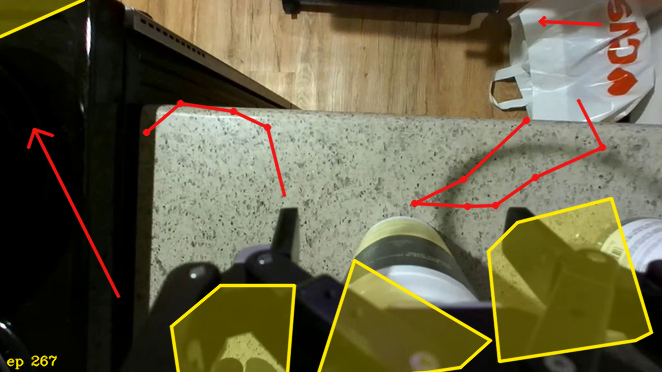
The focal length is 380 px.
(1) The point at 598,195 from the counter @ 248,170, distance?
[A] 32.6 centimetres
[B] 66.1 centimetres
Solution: [A]
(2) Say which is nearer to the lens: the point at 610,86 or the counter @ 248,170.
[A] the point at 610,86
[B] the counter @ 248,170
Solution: [B]
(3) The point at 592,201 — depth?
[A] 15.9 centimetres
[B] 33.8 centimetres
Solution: [B]
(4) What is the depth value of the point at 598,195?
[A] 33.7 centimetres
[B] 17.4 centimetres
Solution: [A]
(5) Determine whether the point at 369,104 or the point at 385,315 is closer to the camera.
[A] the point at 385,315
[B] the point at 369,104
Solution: [A]
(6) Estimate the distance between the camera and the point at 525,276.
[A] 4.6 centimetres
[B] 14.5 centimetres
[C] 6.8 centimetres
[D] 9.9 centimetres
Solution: [B]
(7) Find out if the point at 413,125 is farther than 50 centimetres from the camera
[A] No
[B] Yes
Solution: [A]
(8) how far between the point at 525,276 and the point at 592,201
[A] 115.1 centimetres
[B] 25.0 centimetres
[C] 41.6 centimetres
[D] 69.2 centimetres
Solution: [B]
